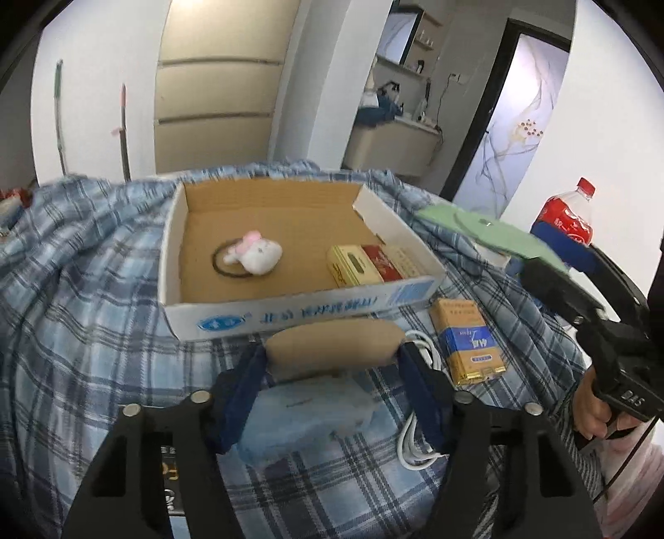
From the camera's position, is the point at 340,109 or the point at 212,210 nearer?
the point at 212,210

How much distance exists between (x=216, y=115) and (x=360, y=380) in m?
1.09

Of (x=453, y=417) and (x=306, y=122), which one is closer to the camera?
(x=453, y=417)

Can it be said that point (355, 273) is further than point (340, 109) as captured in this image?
No

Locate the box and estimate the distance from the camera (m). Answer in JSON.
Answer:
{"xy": [291, 315], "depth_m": 0.176}

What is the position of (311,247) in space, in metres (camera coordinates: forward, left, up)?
(0.269, 0.022, 0.034)

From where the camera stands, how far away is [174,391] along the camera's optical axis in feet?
0.43

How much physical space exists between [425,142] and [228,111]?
1.34 meters

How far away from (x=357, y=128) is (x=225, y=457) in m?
1.58

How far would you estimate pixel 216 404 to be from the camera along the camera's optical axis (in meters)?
0.07

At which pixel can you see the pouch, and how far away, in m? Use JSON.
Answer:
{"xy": [490, 232], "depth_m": 0.117}

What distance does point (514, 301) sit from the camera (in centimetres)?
25.1

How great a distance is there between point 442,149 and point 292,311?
2.16 metres

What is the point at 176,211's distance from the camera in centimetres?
20.5

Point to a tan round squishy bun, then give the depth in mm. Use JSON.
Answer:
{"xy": [334, 346], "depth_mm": 112}

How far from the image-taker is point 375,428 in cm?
14.9

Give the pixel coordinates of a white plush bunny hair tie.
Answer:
(257, 255)

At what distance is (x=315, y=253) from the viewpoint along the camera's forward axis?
0.26 meters

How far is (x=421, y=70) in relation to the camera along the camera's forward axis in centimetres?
148.2

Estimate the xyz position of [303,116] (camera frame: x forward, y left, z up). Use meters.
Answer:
(1.194, 0.155, 0.899)

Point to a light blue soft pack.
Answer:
[307,411]

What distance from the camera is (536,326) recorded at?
0.770 feet
